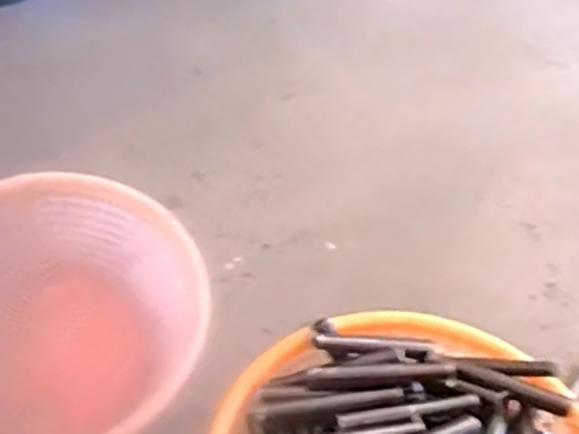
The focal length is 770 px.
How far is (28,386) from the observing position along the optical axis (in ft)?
2.92

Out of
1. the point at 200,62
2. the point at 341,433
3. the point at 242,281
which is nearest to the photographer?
the point at 341,433

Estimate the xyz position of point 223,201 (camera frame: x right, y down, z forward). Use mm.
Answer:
(-98, -22, 1134)

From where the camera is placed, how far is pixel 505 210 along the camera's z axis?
1.16 metres

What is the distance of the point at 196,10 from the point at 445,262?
2.199 feet

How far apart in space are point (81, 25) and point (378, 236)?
0.68 m

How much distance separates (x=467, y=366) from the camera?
2.827 feet

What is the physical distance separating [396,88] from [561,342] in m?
0.52

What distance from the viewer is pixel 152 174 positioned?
114.0cm

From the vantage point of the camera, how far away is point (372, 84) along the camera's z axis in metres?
1.34

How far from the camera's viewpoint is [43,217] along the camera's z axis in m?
0.99

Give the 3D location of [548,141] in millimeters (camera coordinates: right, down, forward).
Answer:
(396, -114, 1273)

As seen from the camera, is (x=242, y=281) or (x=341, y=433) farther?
(x=242, y=281)

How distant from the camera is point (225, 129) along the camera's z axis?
1221 mm

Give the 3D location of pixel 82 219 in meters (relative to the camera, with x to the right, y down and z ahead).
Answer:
(-0.277, 0.003, 1.007)

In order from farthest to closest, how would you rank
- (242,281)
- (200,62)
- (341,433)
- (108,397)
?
(200,62) → (242,281) → (108,397) → (341,433)

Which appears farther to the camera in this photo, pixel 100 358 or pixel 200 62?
pixel 200 62

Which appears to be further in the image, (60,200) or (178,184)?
(178,184)

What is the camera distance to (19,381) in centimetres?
88.9

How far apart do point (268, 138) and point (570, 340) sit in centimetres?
51.2

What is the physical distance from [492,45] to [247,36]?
1.424ft

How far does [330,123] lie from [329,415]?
566 millimetres

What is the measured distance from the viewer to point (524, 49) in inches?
56.70
